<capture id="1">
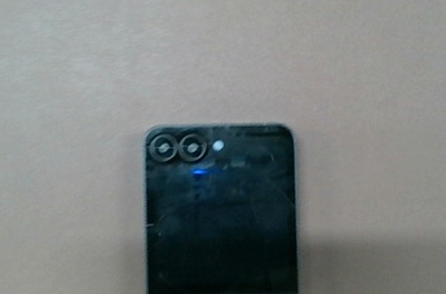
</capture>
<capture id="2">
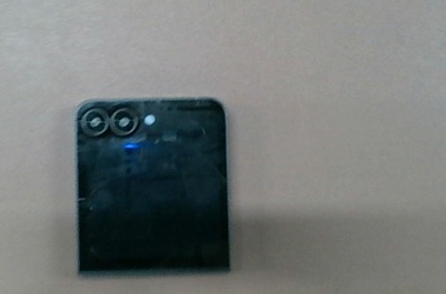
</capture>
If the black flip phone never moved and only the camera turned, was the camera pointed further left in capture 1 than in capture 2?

yes

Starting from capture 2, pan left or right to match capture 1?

left

